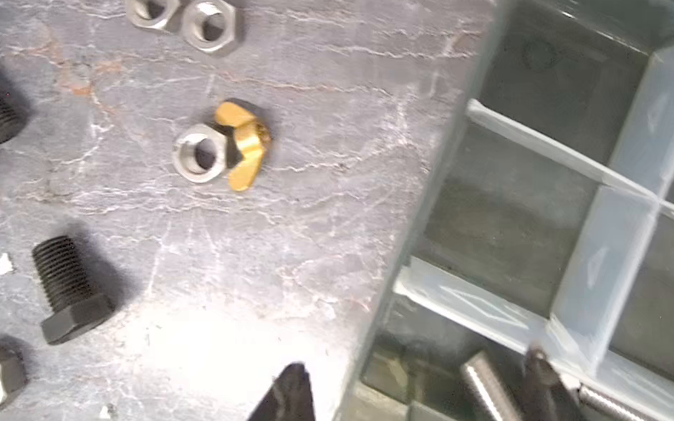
Q1. Can you tell how far the spot at (129, 106) is from the camera? Measure in mm.
A1. 241 mm

Q2. Could you estimate how far the spot at (382, 402) is from the camera? Measure in mm.
A2. 234 mm

Q3. Tell me how far into the scene the spot at (202, 41) sits, measured from the camera. Measure in mm.
A3. 220 mm

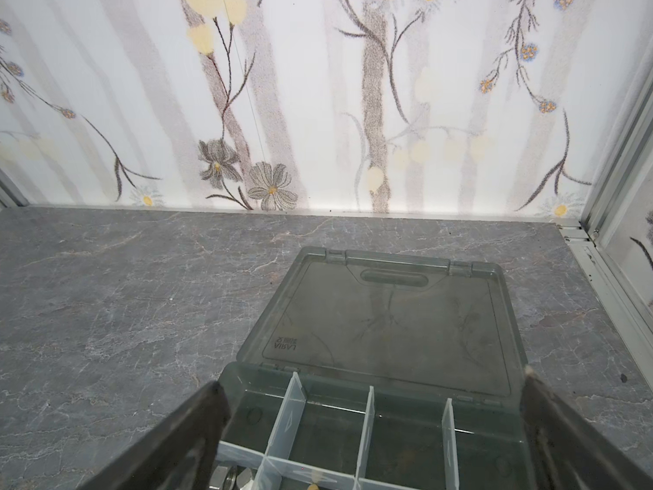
Q4. Can you tell how far the spot at (573, 174) is from the camera? Measure in mm.
A4. 397 mm

Q5. Could you estimate how far the spot at (503, 182) is from the camera? Measure in mm.
A5. 435 mm

Q6. Tell me how far into the scene the spot at (382, 151) sits, measured from the camera. Measure in mm.
A6. 464 mm

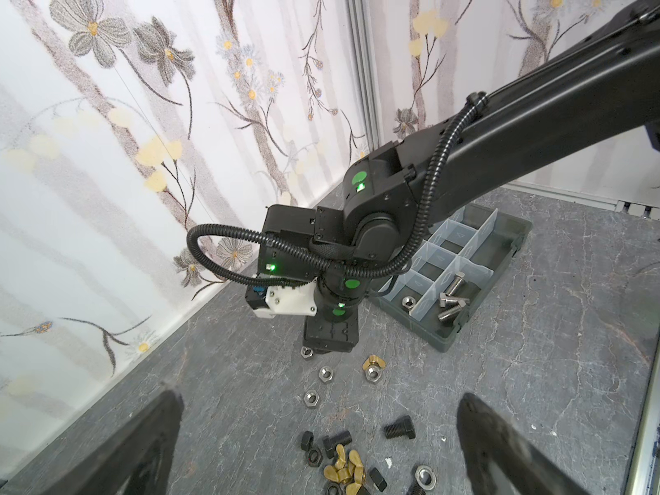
Q7. Can you tell how far the spot at (341, 114) is from the camera? Measure in mm.
A7. 827 mm

Q8. Could you estimate how far the spot at (241, 363) is from the camera? Measure in mm.
A8. 514 mm

Q9. Tell me how far into the scene the spot at (288, 76) sits, measured from the camera. Measure in mm.
A9. 662 mm

